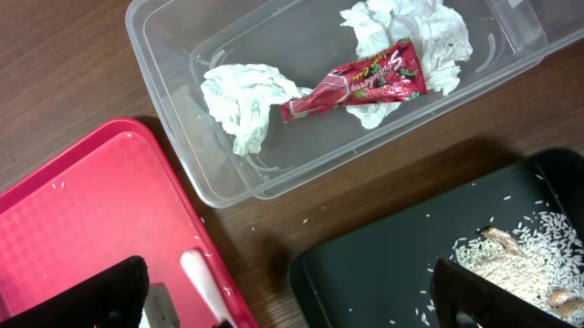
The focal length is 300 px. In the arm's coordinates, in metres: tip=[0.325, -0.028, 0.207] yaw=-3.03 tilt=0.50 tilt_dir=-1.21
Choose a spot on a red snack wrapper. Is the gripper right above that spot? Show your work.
Red snack wrapper: pixel (378, 78)
Going straight down, the gripper lands at: (318, 207)
Error right in the image ≈ 0.056 m
Error up in the image ≈ 0.123 m
Image right, in the arm's axes = (cos(yaw), sin(yaw)) = (cos(-3.03), sin(-3.03)) = (-0.994, -0.111)
Image up, in the arm's axes = (-sin(yaw), cos(yaw)) = (0.111, -0.994)
Move = error right × image right + error up × image up = 0.056 × (-0.994, -0.111) + 0.123 × (0.111, -0.994) = (-0.042, -0.128) m
Target = tip + move = (0.325, -0.028) + (-0.042, -0.128) = (0.283, -0.156) m
Distance to move = √((-0.042)² + (-0.128)²) = 0.135 m
Lined up (within 0.02 m)? 0.135 ≥ 0.02, so no
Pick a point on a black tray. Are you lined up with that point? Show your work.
Black tray: pixel (359, 277)
Going straight down, the gripper lands at: (318, 207)
Error right in the image ≈ 0.043 m
Error up in the image ≈ -0.069 m
Image right, in the arm's axes = (cos(yaw), sin(yaw)) = (cos(-3.03), sin(-3.03)) = (-0.994, -0.111)
Image up, in the arm's axes = (-sin(yaw), cos(yaw)) = (0.111, -0.994)
Move = error right × image right + error up × image up = 0.043 × (-0.994, -0.111) + (-0.069) × (0.111, -0.994) = (-0.050, 0.064) m
Target = tip + move = (0.325, -0.028) + (-0.050, 0.064) = (0.275, 0.036) m
Distance to move = √((-0.050)² + 0.064²) = 0.081 m
Lined up (within 0.02 m)? 0.081 ≥ 0.02, so no
